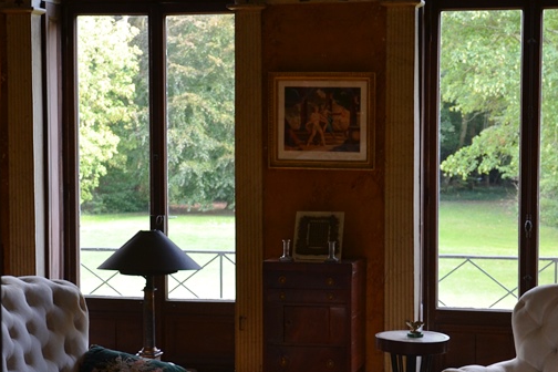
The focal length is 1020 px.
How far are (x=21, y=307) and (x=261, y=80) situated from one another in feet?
10.3

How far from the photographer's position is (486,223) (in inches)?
289

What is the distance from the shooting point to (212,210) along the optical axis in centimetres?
774

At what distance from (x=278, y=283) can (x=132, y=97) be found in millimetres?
2047

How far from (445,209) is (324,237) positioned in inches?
39.3

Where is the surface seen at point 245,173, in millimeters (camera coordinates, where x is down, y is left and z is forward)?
(-90, 239, 7268)

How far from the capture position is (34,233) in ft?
24.8

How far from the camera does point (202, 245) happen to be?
777 centimetres

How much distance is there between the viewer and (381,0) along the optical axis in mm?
6983

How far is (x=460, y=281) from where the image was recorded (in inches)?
290

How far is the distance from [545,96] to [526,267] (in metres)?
1.20

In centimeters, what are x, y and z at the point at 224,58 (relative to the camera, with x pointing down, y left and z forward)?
(-96, 41, 771)

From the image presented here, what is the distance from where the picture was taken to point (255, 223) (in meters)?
7.25

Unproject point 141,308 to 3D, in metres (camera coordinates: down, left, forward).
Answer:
(0.94, 1.06, 7.82)

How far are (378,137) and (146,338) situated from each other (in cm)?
245

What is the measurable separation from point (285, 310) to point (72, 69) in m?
2.64

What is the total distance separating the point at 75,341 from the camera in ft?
15.7

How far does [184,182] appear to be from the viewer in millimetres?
7773
